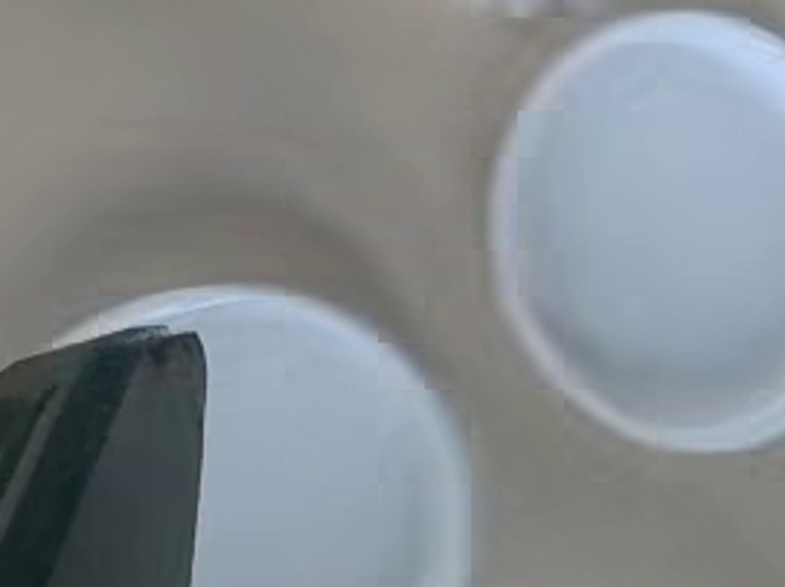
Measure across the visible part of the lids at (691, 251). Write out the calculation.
Physical size ≈ 7.1 cm
Edges: (691, 13), (691, 451)
Apparent size = 451 − 13 = 438 px
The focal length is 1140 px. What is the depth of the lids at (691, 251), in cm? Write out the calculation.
Distance = focal length × physical size ÷ apparent size = 1140 × 7.1 ÷ 438 = 18.5 cm
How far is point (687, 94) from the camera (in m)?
0.186
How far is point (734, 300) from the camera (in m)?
0.187
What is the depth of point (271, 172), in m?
0.170
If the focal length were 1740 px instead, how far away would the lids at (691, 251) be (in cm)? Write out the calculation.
Distance = focal length × physical size ÷ apparent size = 1740 × 7.1 ÷ 438 = 28.2 cm
